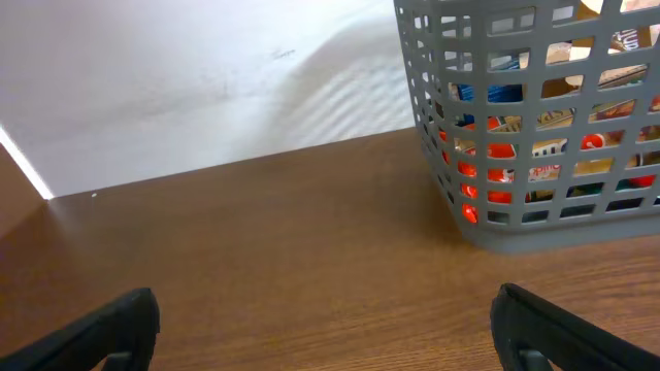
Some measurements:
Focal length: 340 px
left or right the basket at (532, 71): right
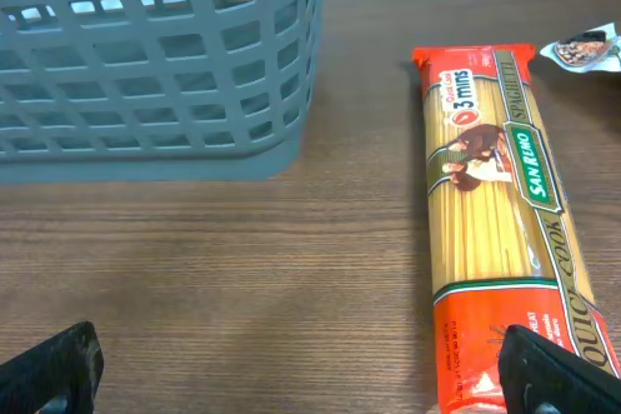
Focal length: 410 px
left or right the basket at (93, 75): left
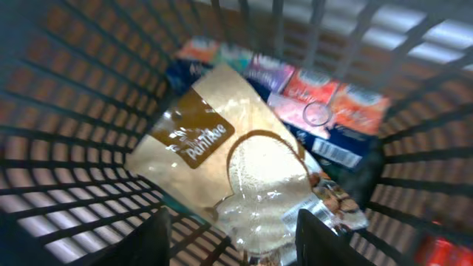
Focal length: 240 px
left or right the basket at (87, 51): left
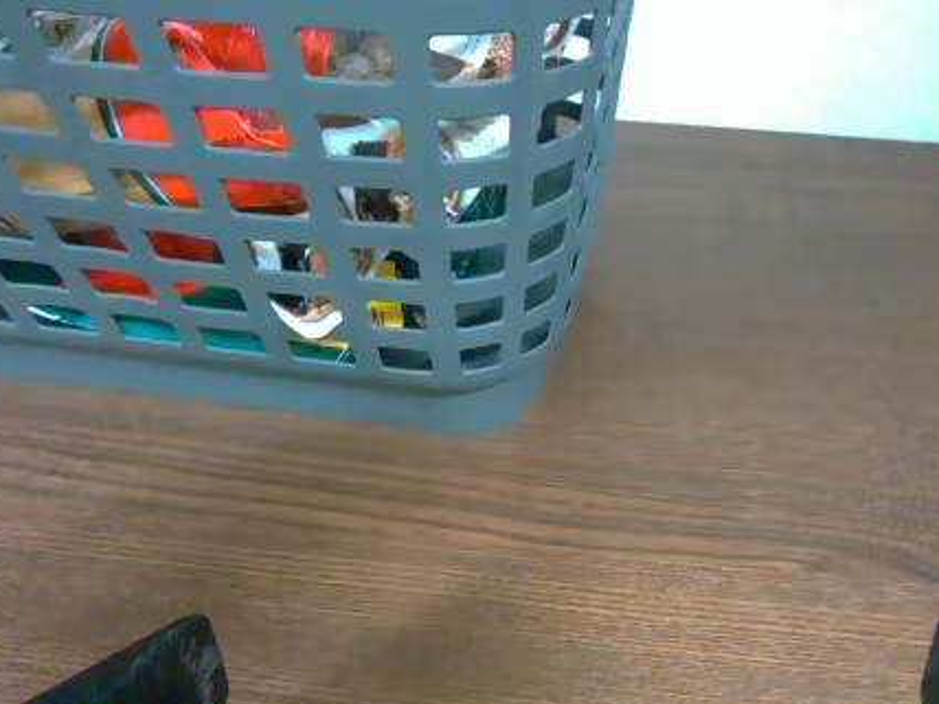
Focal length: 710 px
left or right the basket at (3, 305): left
